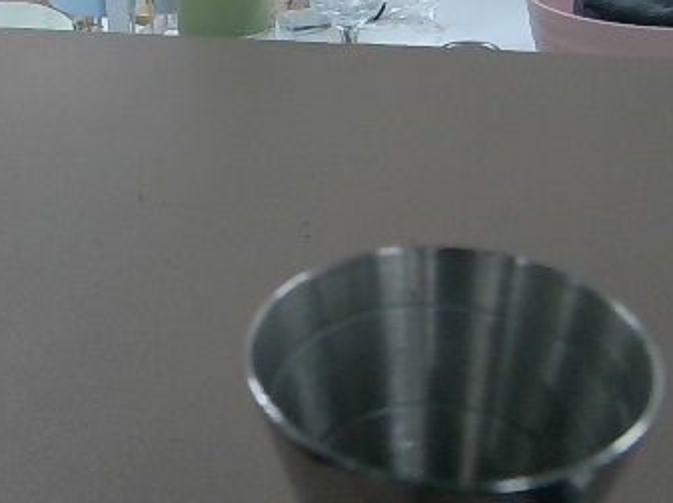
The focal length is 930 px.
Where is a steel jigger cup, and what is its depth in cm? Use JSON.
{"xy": [452, 410], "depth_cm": 13.3}
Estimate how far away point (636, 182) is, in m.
0.40
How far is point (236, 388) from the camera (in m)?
0.29
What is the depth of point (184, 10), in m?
0.68
